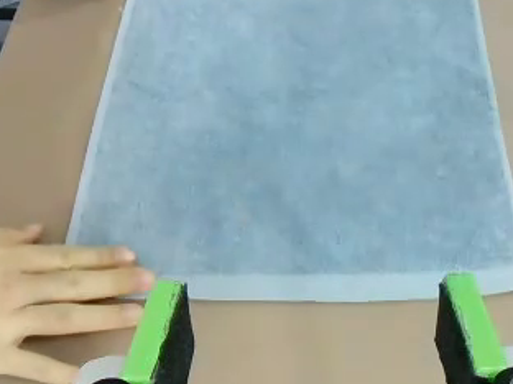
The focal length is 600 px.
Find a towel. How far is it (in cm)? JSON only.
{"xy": [295, 141], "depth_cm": 46.2}
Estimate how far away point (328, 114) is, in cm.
47.8
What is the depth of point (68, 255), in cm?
36.6
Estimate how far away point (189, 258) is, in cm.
40.7
